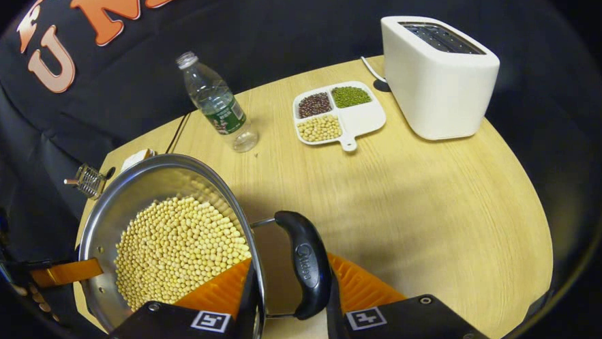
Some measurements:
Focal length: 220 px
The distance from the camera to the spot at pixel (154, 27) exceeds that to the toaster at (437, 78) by 14.6 centimetres.
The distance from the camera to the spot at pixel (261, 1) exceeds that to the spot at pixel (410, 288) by 16.6 centimetres.
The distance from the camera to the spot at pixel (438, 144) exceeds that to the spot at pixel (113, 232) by 9.7 centimetres.
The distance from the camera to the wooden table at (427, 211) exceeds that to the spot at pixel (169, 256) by 5.9 centimetres.
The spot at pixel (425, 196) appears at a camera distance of 26.1 centimetres.
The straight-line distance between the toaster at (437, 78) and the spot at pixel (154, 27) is 62.8 centimetres.
